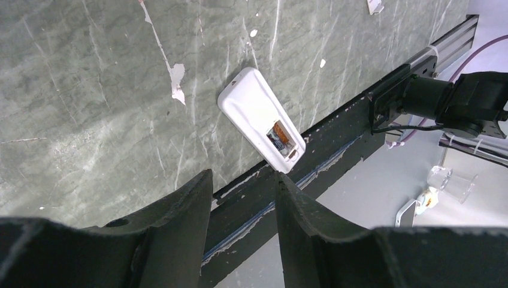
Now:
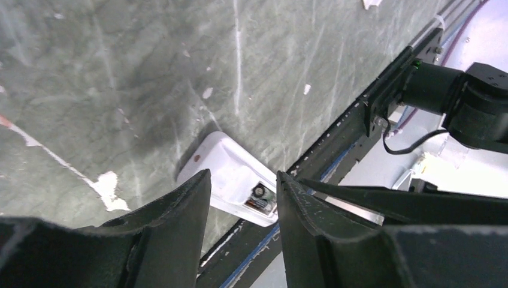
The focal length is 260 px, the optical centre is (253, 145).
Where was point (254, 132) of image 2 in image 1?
[280, 82]
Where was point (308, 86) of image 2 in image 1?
[323, 60]
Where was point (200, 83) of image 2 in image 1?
[250, 23]
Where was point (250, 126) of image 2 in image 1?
[278, 75]
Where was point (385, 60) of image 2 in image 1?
[387, 67]
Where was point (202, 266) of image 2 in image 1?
[221, 197]
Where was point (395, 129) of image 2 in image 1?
[397, 142]
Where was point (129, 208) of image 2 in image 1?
[185, 103]
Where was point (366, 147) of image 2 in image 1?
[370, 146]
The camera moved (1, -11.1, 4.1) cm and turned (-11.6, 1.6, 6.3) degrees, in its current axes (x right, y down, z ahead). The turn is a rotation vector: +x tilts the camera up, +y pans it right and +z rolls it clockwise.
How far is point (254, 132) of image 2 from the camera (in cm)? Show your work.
Match in image 1: (280, 82)
Lens distortion: small
With the camera's turn undone = (280, 82) rotated by (11.6, -1.6, -6.3) degrees = (264, 20)
Parallax in y = 20 - 132 = -112 px
Pixels from centre = 20 - 145 = -125 px
Depth = (focal length · move down - pixels from centre · move ahead) / parallax = (260 · (-11.1) - (-125) · 4.1) / (-112) = (-2886 - (-512.5)) / (-112) = -2373.5 / (-112) = 21.2 cm
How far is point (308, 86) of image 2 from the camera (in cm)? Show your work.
Match in image 1: (323, 60)
Lens distortion: small
With the camera's turn undone = (323, 60) rotated by (11.6, -1.6, -6.3) degrees = (308, -10)
Parallax in y = -10 - 86 = -96 px
Pixels from centre = -10 - 145 = -155 px
Depth = (focal length · move down - pixels from centre · move ahead) / parallax = (260 · (-11.1) - (-155) · 4.1) / (-96) = (-2886 - (-635.5)) / (-96) = -2250.5 / (-96) = 23.4 cm
